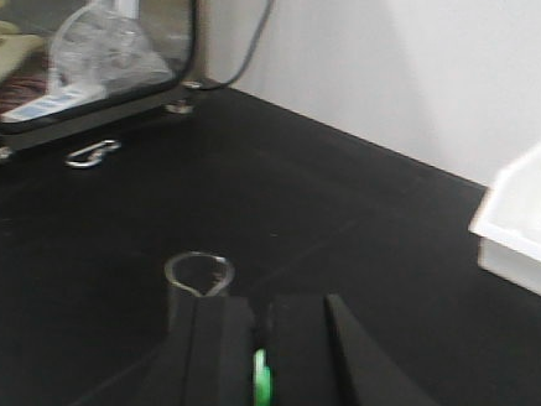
Query: Estimate depth: the green spoon at 260,385.
A) 9.5 centimetres
B) 2.3 centimetres
C) 4.6 centimetres
Result: A)
Query: Estimate depth: the spot at pixel 76,26.
A) 386.5 centimetres
B) 182.6 centimetres
C) 40.7 centimetres
D) 86.2 centimetres
Result: D)
Query: Estimate depth: the spot at pixel 147,36.
A) 93.9 centimetres
B) 57.3 centimetres
Result: A)
Query: Estimate depth: the spot at pixel 230,292.
A) 121.1 centimetres
B) 64.3 centimetres
C) 34.2 centimetres
D) 18.2 centimetres
Result: B)
Query: Estimate depth: the spot at pixel 56,272.
A) 64.7 centimetres
B) 30.4 centimetres
C) 138.0 centimetres
Result: A)
Query: Estimate depth: the spot at pixel 488,254.
A) 30.7 centimetres
B) 46.6 centimetres
C) 107.1 centimetres
D) 70.6 centimetres
Result: D)
Query: Guess how far the spot at pixel 242,97 is from the lens.
A) 246.2 centimetres
B) 113.8 centimetres
Result: B)
